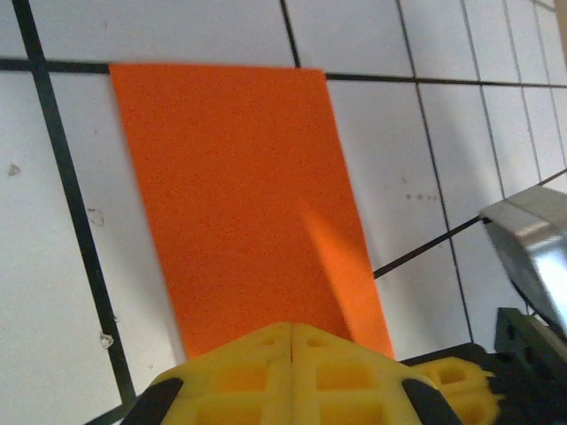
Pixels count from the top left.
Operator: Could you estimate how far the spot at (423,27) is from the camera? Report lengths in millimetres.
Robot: Maybe 232 millimetres.
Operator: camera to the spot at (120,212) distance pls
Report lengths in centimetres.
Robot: It's roughly 10.5 centimetres from the lens.
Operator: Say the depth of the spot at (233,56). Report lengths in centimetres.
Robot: The camera is 13.6 centimetres from the spot at (233,56).
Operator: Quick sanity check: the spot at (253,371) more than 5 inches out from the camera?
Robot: no
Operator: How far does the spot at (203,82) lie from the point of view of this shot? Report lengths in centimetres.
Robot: About 12.7 centimetres from the camera.
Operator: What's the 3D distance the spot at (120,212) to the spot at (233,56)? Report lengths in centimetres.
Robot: 7.5 centimetres or so.
